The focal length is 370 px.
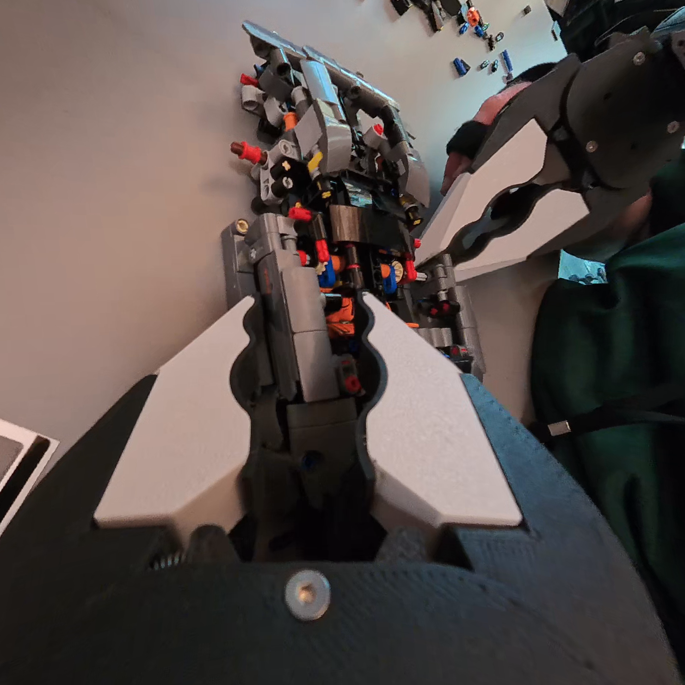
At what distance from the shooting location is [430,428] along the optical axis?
8.0 cm

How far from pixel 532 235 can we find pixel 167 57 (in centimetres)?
21.2

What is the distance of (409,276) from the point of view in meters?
0.194

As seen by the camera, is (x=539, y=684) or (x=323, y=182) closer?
(x=539, y=684)

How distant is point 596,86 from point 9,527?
0.936ft

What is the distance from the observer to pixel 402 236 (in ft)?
0.610

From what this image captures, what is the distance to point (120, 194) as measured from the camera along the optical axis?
13.5 centimetres

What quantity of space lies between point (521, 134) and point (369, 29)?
153mm

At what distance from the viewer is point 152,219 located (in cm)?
14.2

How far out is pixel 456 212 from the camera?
219 mm

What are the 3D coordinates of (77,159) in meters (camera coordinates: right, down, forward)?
(-0.096, -0.066, 0.126)

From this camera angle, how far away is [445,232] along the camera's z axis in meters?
0.221

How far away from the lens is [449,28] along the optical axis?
1.203ft

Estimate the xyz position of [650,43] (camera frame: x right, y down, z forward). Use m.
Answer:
(0.153, -0.150, 0.199)

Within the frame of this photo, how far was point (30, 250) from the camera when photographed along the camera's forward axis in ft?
0.369

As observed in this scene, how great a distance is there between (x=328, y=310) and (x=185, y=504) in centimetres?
9.6

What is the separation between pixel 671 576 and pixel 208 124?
16.12 inches

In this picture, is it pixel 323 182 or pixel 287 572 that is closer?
pixel 287 572

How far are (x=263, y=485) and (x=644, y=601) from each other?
0.100 metres

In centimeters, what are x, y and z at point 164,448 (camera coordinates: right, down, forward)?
(-3.5, 2.1, 7.1)
